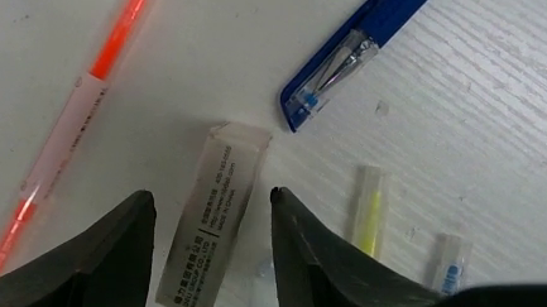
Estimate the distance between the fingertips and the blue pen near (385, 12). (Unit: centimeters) 7.5cm
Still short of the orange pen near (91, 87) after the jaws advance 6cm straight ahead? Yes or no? no
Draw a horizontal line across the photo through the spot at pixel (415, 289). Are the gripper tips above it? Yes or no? yes
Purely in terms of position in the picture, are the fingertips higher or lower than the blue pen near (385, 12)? lower
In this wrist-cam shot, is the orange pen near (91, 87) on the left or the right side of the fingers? left
